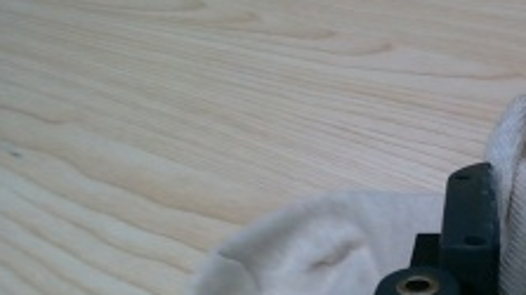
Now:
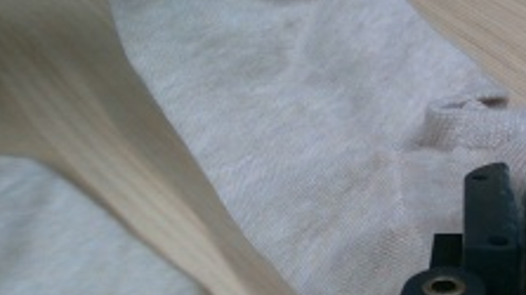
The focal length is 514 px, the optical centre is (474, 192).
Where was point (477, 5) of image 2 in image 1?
[117, 64]
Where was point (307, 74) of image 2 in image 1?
out of view
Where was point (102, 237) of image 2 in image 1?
out of view
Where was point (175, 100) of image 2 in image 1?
out of view
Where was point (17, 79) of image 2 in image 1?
out of view
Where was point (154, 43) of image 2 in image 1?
out of view
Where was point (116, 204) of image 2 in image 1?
out of view
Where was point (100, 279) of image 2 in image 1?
out of view
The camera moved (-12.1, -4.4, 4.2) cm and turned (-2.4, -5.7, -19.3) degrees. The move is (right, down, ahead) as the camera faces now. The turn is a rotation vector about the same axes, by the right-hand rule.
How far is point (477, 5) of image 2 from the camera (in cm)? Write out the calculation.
Same point in image 1: (117, 64)
Lens distortion: small
Without the rotation = (117, 64) rotated by (2.4, 5.7, 19.3) degrees = (244, -49)
Parallax in x = 244 - 477 = -233 px
Pixels from centre = 244 - 474 = -230 px
Depth = (focal length * move right - pixels from centre * move ahead) / parallax = (514 * (-12.1) - (-230) * 4.2) / (-233) = (-6219.4 - (-966)) / (-233) = -5253.4 / (-233) = 22.5 cm
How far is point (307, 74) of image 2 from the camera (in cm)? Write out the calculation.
Same point in image 1: out of view, so can't triangulate
Depth: about 17.0 cm
